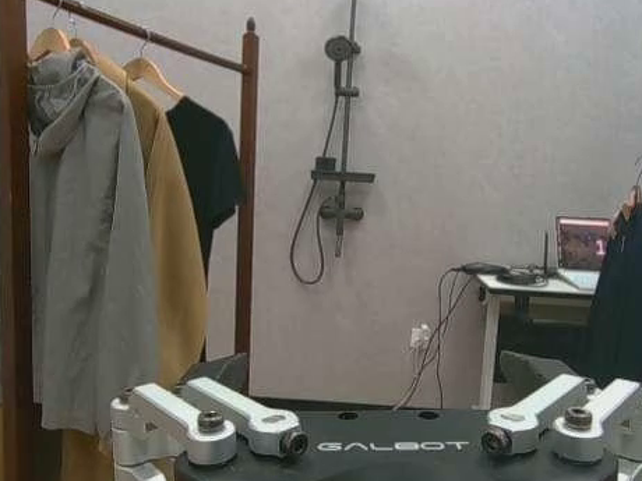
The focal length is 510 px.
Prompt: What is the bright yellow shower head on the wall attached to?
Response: The shower head is actually dark rather than bright yellow, and it is attached to a vertical bar on the wall.

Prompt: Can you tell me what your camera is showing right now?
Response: My gripper is in the foreground of a room with clothes hanging on a wooden rack at left, a shower fixture on a grey wall, and a table with a laptop at right.

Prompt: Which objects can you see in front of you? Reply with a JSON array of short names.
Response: ["clothes rack", "clothes hangers", "hooded jacket", "tan garment", "black short-sleeved top", "shower fixture", "table", "laptop", "cables", "wall outlet", "gripper"]

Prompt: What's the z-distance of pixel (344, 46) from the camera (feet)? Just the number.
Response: 6.8

